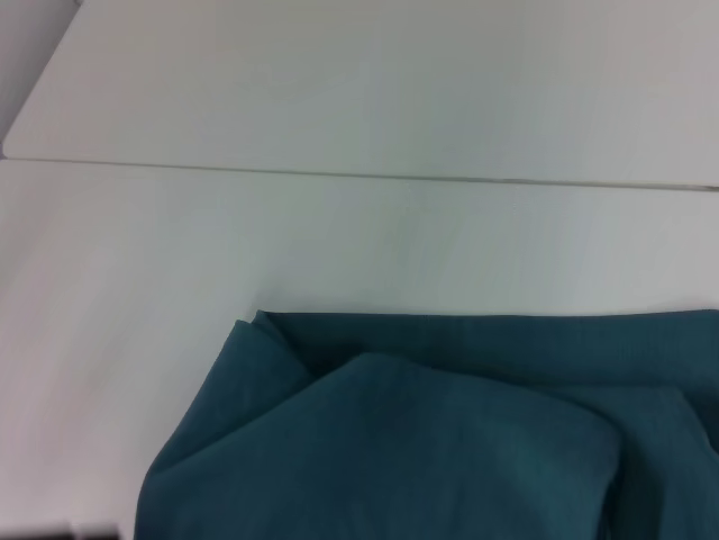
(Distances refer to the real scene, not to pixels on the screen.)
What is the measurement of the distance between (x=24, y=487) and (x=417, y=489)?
32.8cm

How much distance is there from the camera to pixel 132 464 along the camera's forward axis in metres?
0.45

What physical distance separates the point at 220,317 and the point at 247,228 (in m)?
0.07

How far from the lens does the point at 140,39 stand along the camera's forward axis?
27.20 inches

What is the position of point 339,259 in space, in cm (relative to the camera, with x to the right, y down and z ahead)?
(-1.7, -0.9, 44.6)

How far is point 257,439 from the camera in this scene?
33.8 centimetres

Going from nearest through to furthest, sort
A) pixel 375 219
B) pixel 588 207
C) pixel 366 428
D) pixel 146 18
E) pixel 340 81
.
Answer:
pixel 366 428 < pixel 588 207 < pixel 375 219 < pixel 340 81 < pixel 146 18

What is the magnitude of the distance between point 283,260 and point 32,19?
508 millimetres

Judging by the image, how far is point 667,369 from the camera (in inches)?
12.70

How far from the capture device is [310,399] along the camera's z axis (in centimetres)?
34.4

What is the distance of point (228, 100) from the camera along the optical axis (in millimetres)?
580

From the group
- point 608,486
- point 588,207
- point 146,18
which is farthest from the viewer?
point 146,18

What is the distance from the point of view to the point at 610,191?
38.0 centimetres

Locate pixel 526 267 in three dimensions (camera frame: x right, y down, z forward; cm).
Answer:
(9.0, -0.3, 38.2)

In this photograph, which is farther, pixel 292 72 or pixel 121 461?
pixel 292 72

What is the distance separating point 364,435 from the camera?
32.2cm

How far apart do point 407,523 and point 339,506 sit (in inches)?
1.26

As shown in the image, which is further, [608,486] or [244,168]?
[244,168]

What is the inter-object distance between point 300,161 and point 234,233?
2.85 inches

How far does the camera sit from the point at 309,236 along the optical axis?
46.7cm

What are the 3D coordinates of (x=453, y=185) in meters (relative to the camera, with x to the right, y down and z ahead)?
(0.055, -0.056, 0.431)

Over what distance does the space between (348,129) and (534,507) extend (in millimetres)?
307

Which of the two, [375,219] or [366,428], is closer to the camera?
[366,428]
